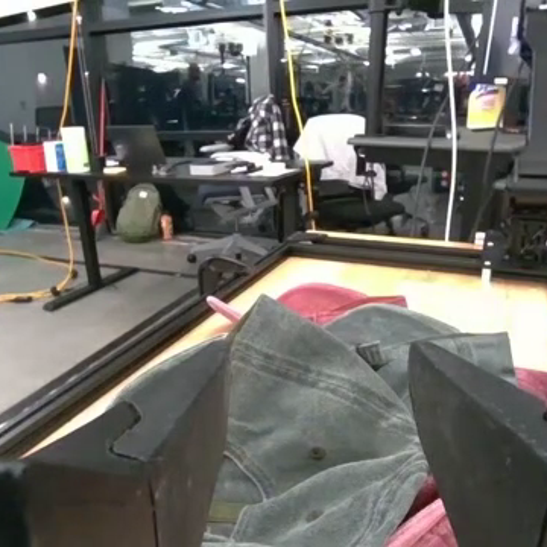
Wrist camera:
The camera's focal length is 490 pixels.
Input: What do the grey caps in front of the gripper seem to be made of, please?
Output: They seem to be made of fabric, such as cotton or denim.
Input: How close are the fingertips to the grey hat at 312,411, distance-wise?
Output: 0.204 metres
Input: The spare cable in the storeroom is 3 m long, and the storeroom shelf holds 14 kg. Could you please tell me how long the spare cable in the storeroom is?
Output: 3 m
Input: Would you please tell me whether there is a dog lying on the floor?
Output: No, there isn't.
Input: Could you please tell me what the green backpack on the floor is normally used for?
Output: It is normally used for carrying belongings on a person's back.
